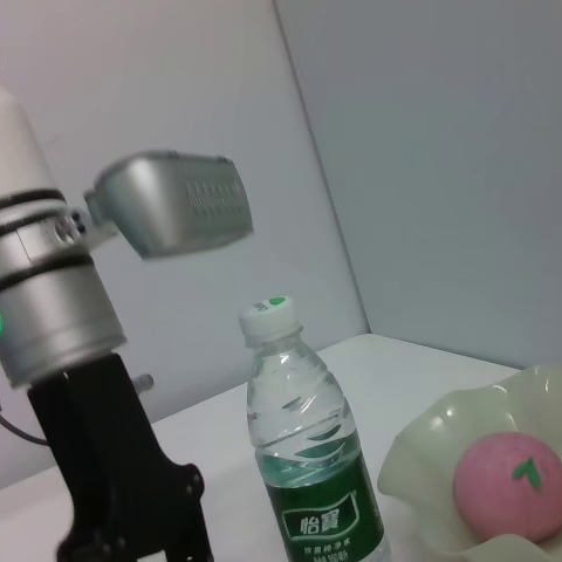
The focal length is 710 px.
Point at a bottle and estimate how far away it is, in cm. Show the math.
Position in the image: (301, 424)
Edges: (256, 450), (354, 423)
Apparent size = sqrt((354 - 256)^2 + (450 - 423)^2) = 102 px
Actual size ≈ 5.7 cm
Depth = focal length * actual size / apparent size = 710 * 5.7 / 102 = 39.7 cm
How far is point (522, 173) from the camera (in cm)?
58.5
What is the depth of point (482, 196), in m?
0.635
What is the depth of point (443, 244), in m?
0.709
